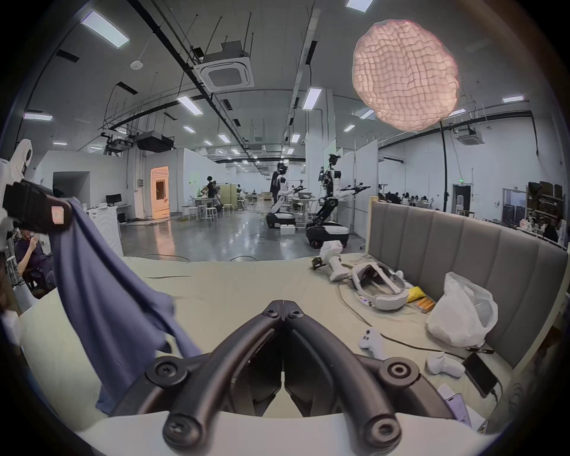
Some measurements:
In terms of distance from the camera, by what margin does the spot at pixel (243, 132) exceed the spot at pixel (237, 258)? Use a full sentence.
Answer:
Depth-wise, the spot at pixel (243, 132) exceeds the spot at pixel (237, 258) by 4.37 m.
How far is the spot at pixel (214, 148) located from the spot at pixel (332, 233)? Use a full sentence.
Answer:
The estimated distance from the spot at pixel (332, 233) to the spot at pixel (214, 148) is 6.67 m.
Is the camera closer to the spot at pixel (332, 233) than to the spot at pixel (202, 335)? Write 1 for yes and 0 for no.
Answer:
0
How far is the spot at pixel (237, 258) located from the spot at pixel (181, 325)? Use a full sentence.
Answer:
The distance from the spot at pixel (237, 258) to the spot at pixel (181, 325) is 1.86 m.
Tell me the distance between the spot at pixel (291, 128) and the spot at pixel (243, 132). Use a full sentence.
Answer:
Measured in 3D, the distance from the spot at pixel (291, 128) to the spot at pixel (243, 132) is 2.16 m.
